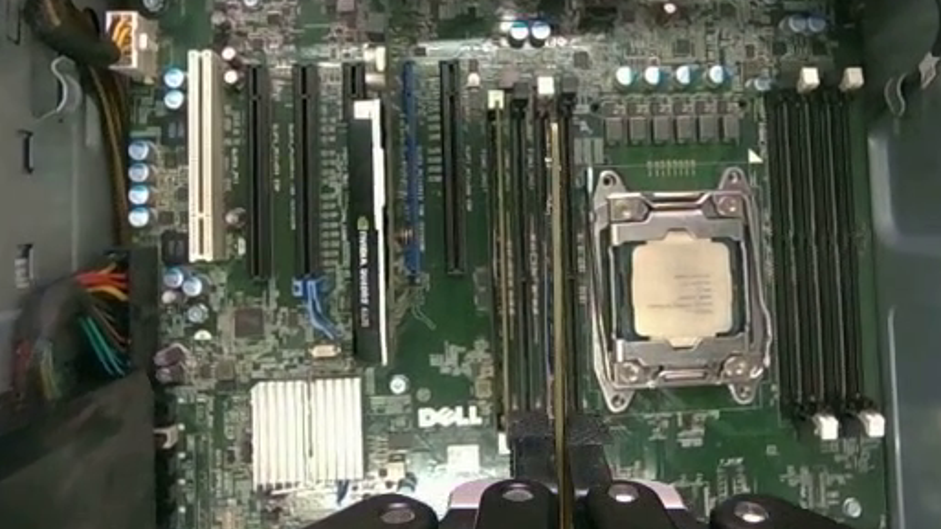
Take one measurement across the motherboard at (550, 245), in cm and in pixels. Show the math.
Physical size ≈ 30.3 cm
Endpoints: (163, 271), (866, 224)
Apparent size = √((866 - 163)² + (271 - 224)²) = 705 px
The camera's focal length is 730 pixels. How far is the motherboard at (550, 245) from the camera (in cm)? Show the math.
Distance = focal length · physical size / apparent size = 730 · 30.3 / 705 = 31.4 cm
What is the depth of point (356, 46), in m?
0.314
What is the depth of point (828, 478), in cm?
31.5
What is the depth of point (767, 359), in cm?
31.2
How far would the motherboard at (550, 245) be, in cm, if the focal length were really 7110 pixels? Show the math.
Distance = focal length · physical size / apparent size = 7110 · 30.3 / 705 = 305.6 cm
